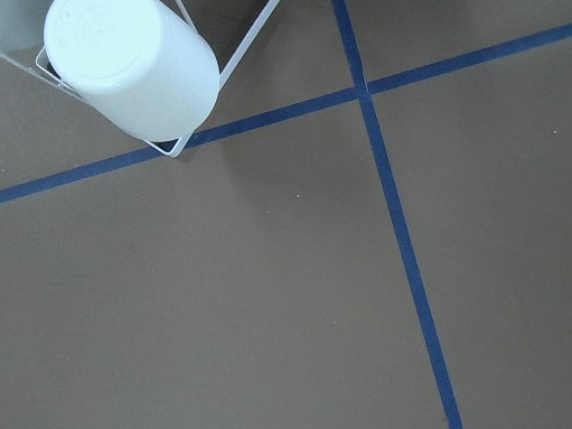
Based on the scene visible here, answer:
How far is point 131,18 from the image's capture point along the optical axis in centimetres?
24.8

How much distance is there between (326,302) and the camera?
1.290ft

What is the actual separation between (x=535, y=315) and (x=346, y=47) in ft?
0.80

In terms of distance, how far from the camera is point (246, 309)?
0.40 meters

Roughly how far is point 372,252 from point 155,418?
0.21 metres

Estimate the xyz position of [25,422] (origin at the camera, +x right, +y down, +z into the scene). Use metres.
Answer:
(-0.209, 0.167, 0.415)

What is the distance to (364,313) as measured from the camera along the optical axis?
390 millimetres

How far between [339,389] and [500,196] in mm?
188

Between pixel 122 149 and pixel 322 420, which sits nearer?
pixel 322 420

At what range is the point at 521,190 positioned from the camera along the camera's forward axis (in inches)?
15.00

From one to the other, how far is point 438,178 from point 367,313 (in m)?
0.11

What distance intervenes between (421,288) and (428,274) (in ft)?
0.04

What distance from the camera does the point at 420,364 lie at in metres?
0.38

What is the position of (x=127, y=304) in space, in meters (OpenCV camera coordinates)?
(-0.125, 0.071, 0.410)

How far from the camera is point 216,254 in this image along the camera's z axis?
40.4cm

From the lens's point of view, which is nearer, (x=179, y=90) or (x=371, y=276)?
(x=179, y=90)

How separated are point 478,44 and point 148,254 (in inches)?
11.71

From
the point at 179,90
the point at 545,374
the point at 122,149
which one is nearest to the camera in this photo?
the point at 179,90

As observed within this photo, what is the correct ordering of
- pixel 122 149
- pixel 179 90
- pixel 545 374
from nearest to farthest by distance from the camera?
pixel 179 90 → pixel 545 374 → pixel 122 149

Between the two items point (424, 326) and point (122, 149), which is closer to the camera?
point (424, 326)

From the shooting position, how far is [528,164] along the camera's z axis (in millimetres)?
381

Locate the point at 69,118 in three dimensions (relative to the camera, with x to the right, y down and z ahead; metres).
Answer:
(-0.172, -0.076, 0.422)

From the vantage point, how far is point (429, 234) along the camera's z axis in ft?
1.27
